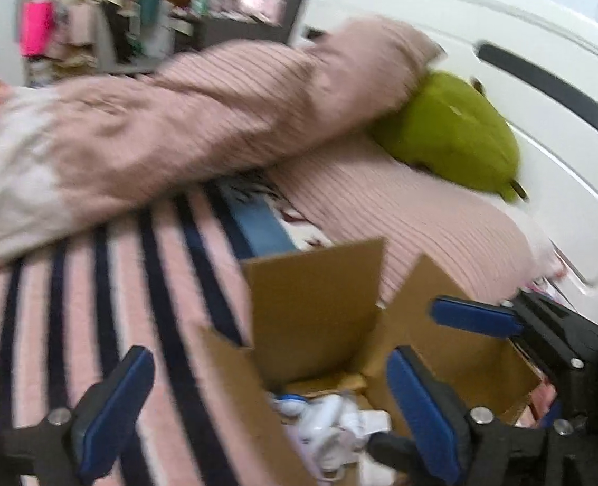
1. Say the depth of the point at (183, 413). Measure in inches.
about 10.4 in
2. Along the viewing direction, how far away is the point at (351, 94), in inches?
about 19.5 in
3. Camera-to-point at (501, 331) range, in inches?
about 6.2 in
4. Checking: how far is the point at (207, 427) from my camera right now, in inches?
about 10.2 in
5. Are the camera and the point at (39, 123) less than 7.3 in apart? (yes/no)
no
